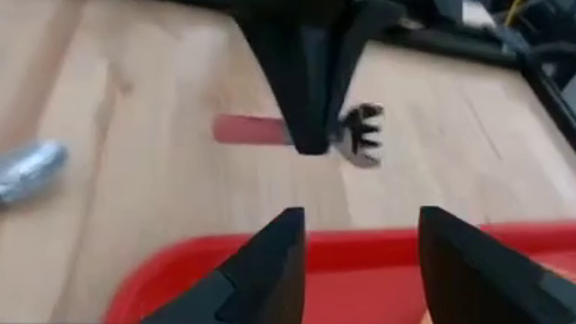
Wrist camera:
point column 165, row 180 range from camera (inches): 13.9
point column 241, row 193 range from camera (inches): 14.4
point column 165, row 173 range from camera (inches): 14.2
